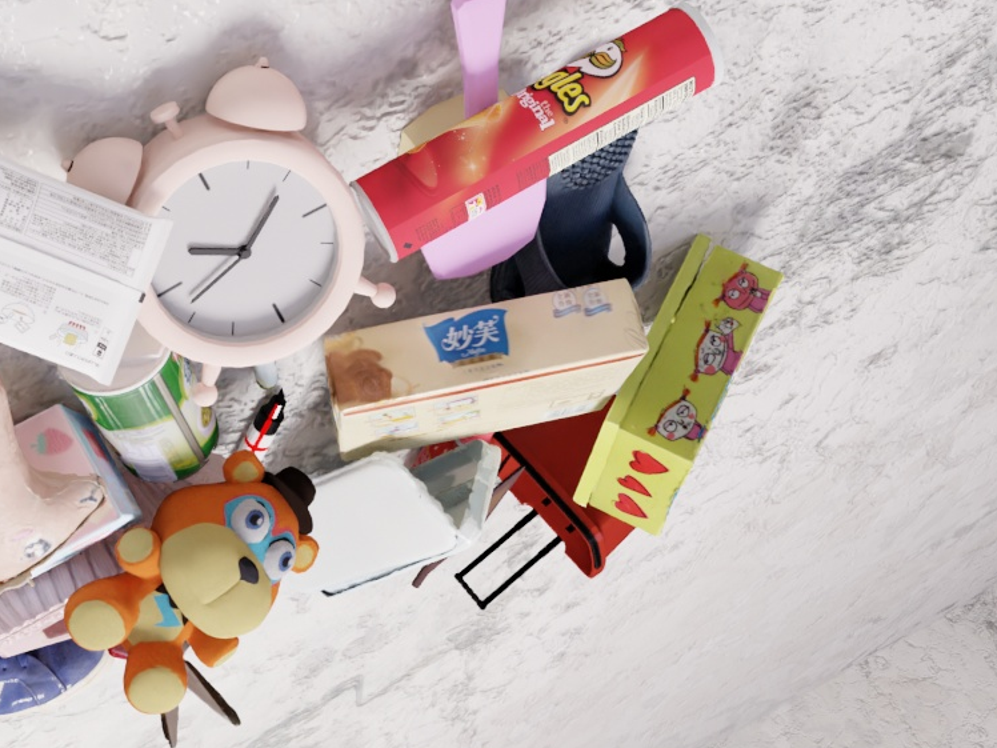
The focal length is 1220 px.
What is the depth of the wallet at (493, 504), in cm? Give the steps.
Endpoints: (419, 448), (419, 588)
True size ≈ 11.4 cm
Size in the image = 588 - 448 = 140 px
Distance from the camera = focal length × true size / size in the image = 1220 × 11.4 / 140 = 99.3 cm
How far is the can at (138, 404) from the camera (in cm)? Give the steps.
Endpoints: (58, 370), (217, 442)
True size ≈ 10.6 cm
Size in the image = √((217 - 58)² + (442 - 370)²) = 175 px
Distance from the camera = focal length × true size / size in the image = 1220 × 10.6 / 175 = 73.9 cm
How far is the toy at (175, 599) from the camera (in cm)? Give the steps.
Endpoints: (123, 681), (315, 489)
True size ≈ 17.3 cm
Size in the image = √((315 - 123)² + (681 - 489)²) = 272 px
Distance from the camera = focal length × true size / size in the image = 1220 × 17.3 / 272 = 77.6 cm
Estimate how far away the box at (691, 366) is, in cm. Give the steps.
Endpoints: (741, 255), (613, 518)
True size ≈ 23.5 cm
Size in the image = √((741 - 613)² + (518 - 255)²) = 292 px
Distance from the camera = focal length × true size / size in the image = 1220 × 23.5 / 292 = 98.2 cm
